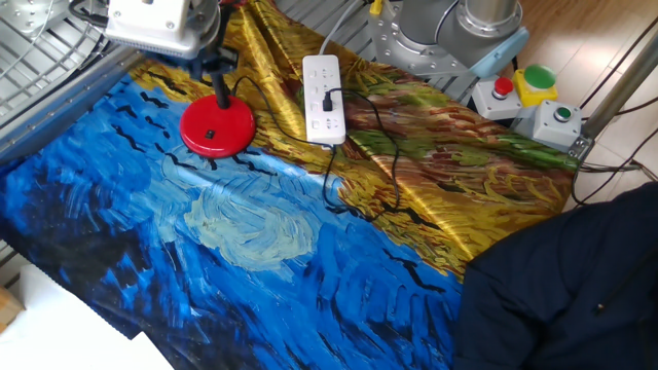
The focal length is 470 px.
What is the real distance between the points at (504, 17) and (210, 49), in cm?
50.5
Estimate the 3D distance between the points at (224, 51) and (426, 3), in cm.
47.1
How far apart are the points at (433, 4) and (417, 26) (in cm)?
6.1
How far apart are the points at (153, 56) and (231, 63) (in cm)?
10.2
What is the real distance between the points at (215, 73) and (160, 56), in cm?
7.2
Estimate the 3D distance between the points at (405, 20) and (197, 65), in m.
0.518
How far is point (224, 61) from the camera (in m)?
0.621
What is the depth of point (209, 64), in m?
0.651
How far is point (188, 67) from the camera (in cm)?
63.5
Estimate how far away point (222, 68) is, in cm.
62.9
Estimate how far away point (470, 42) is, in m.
0.857
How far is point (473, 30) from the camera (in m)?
0.830
